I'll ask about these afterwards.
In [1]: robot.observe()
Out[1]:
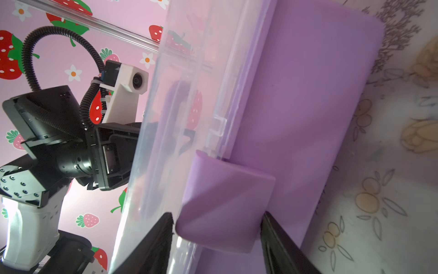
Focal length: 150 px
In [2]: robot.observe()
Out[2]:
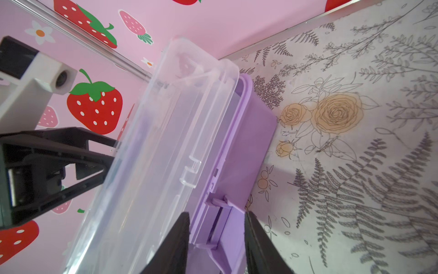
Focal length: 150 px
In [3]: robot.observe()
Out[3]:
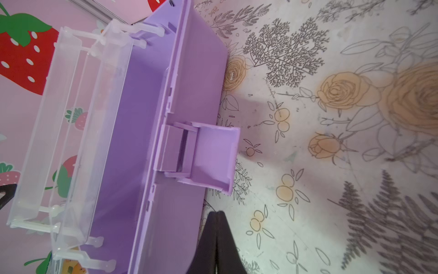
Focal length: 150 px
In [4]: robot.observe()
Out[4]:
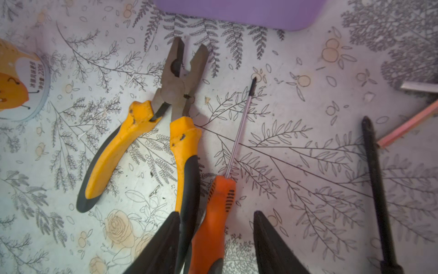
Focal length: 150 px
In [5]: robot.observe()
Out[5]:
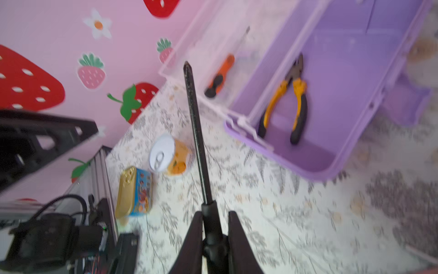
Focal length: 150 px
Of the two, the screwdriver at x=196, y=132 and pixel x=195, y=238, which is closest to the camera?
Pixel x=195, y=238

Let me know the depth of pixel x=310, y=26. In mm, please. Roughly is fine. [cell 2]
210 millimetres

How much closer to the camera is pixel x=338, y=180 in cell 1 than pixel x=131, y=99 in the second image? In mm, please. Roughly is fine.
545 millimetres

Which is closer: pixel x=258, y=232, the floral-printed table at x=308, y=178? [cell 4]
Pixel x=258, y=232

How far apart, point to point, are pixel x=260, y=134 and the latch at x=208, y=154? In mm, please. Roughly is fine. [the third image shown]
52 millimetres

